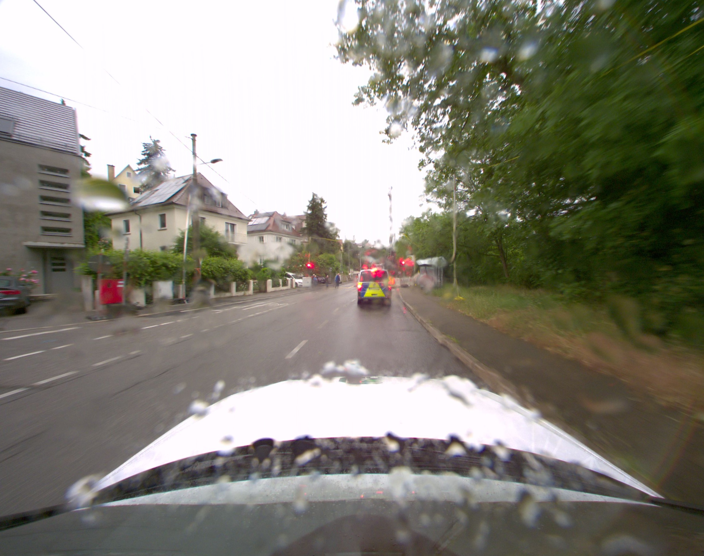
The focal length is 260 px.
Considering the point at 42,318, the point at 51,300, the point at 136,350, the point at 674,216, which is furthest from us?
the point at 51,300

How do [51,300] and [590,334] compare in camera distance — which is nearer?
[590,334]

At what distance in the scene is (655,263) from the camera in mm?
4699

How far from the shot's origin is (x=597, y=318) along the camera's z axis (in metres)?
5.18

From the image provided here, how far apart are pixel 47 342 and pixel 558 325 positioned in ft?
36.3

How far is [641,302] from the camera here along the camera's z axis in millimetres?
4761

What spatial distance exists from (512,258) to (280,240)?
41376mm

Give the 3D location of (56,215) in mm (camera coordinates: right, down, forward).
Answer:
(-16846, -3375, 14766)

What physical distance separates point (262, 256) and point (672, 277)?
4384cm

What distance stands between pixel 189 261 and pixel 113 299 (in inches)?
189

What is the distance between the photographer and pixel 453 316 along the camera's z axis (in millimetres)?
8592

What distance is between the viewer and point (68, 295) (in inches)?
552

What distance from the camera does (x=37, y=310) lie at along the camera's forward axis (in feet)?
32.4

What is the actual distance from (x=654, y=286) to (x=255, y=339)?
7.37m

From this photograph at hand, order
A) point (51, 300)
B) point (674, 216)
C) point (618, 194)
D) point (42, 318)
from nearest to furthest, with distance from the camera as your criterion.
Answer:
1. point (674, 216)
2. point (618, 194)
3. point (42, 318)
4. point (51, 300)

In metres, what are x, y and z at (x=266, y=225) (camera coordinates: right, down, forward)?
(-14.78, -8.19, 42.84)

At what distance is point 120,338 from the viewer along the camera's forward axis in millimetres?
6299

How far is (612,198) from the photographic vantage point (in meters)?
4.51

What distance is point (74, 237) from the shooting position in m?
15.1

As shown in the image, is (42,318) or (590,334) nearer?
(590,334)

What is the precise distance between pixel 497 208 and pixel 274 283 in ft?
76.0

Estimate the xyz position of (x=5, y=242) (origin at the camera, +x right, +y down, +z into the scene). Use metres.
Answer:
(-17.75, -1.71, 13.31)

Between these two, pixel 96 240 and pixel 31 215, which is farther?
pixel 96 240
